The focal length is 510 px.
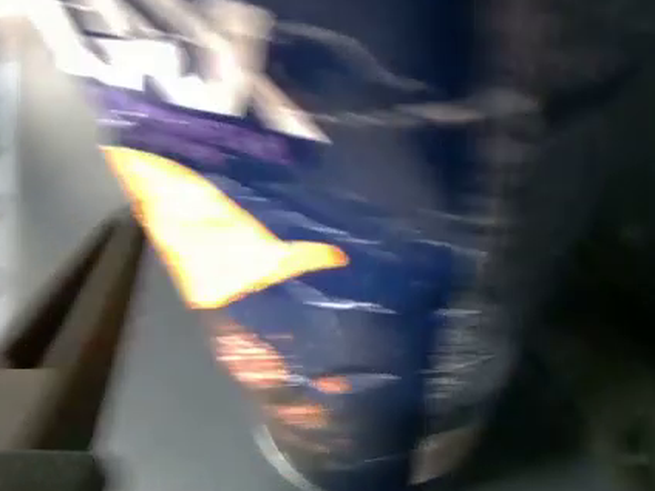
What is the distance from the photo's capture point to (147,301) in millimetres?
183

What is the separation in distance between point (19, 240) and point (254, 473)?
0.149 m

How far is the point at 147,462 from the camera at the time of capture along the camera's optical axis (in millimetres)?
151

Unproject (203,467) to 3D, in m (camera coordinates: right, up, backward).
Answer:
(-0.037, -0.065, -0.148)

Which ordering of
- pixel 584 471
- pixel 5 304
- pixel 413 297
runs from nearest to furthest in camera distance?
pixel 413 297 → pixel 584 471 → pixel 5 304

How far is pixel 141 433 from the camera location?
15.6 cm

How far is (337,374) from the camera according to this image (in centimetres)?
8.8

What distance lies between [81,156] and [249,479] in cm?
17.7

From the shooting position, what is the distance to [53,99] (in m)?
0.275

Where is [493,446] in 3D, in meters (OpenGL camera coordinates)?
(0.045, -0.055, -0.142)

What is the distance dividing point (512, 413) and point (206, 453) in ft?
0.293

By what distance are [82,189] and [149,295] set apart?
7.7 centimetres

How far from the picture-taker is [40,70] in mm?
297

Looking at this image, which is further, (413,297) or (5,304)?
(5,304)

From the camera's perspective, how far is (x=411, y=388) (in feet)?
0.286

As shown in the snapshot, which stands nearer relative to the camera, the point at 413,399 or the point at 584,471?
the point at 413,399

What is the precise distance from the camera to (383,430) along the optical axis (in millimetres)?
100

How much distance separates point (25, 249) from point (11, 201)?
3.6cm

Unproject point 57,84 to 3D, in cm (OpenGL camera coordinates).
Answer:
(-15.8, 9.5, -28.4)

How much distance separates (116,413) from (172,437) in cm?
2.2

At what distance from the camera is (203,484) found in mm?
145

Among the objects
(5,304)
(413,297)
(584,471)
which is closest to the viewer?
(413,297)

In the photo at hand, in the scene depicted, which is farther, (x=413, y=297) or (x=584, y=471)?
(x=584, y=471)
